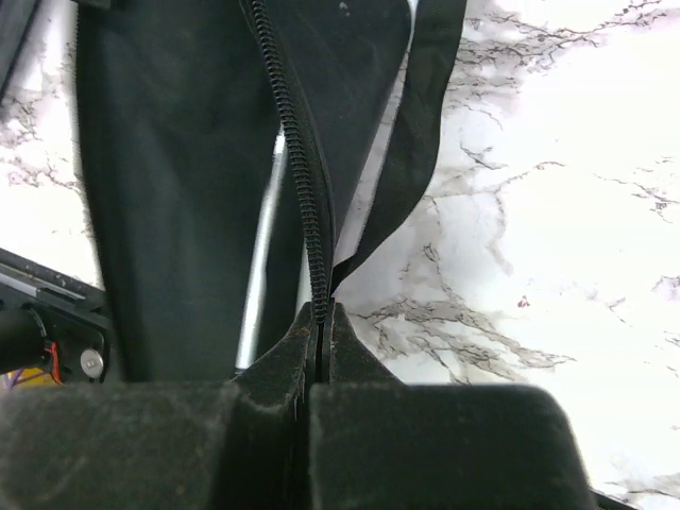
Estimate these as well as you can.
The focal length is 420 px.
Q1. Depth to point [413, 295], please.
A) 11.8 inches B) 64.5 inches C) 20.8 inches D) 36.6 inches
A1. A) 11.8 inches

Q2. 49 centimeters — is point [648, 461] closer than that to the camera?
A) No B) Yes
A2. B) Yes

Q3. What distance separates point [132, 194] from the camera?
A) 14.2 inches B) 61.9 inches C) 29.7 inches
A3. A) 14.2 inches

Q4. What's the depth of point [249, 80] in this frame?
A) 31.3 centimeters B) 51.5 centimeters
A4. A) 31.3 centimeters

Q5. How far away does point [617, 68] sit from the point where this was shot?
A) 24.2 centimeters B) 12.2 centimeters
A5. A) 24.2 centimeters

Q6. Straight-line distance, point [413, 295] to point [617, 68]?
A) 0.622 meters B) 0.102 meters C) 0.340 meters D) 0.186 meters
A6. D) 0.186 meters

